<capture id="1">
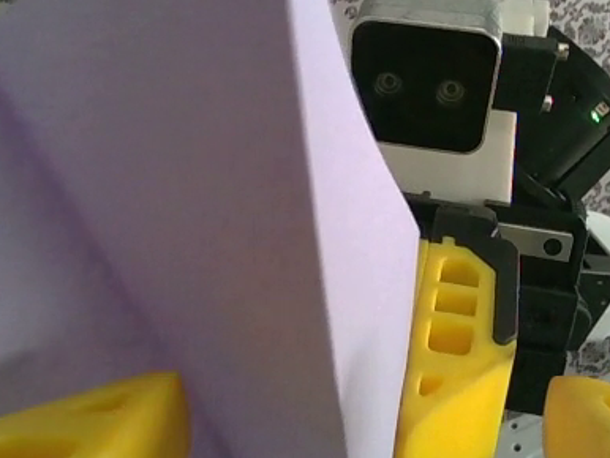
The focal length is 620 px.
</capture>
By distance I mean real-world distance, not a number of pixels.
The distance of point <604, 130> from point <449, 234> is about 117 mm.
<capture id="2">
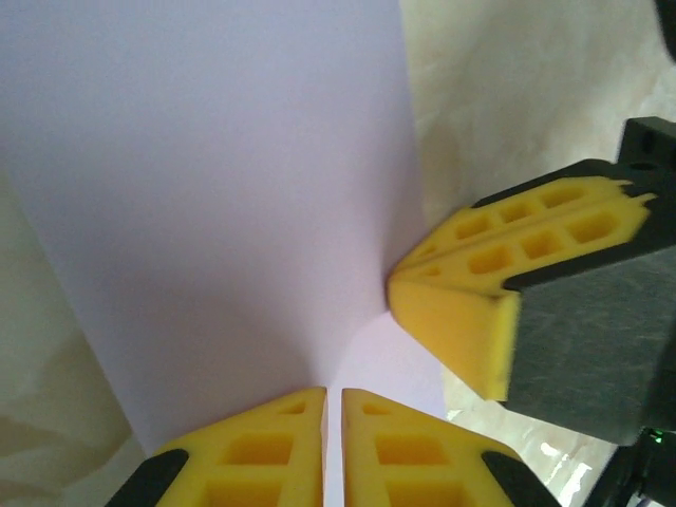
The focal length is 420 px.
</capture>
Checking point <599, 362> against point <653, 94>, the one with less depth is point <599, 362>.
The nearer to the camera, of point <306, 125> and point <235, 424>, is point <235, 424>.
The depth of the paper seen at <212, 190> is 84 mm.
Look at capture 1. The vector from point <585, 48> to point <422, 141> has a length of 553 mm.
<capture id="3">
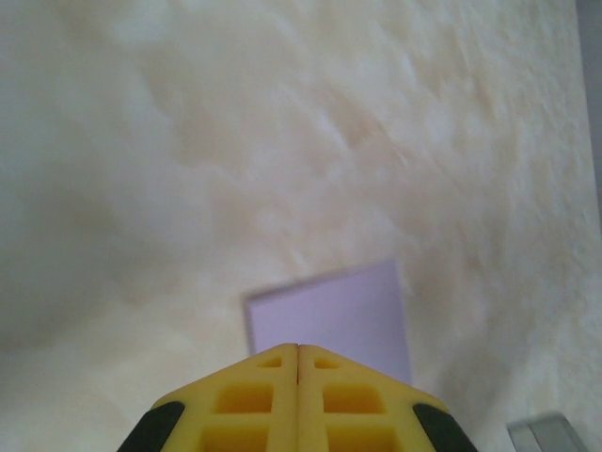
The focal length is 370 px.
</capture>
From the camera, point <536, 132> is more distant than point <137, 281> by 246 mm.
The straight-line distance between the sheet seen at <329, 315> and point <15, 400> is 115 mm.
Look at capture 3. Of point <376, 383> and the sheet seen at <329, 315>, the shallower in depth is point <376, 383>.
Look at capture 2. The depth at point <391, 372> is 132 mm.
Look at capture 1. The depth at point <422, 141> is 189 mm.
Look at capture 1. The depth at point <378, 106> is 184 mm.
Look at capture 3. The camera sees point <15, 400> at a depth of 95 mm.
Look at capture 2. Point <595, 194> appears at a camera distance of 103 mm.
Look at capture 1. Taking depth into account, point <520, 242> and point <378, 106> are 67 mm apart.
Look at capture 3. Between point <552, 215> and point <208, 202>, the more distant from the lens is point <552, 215>.
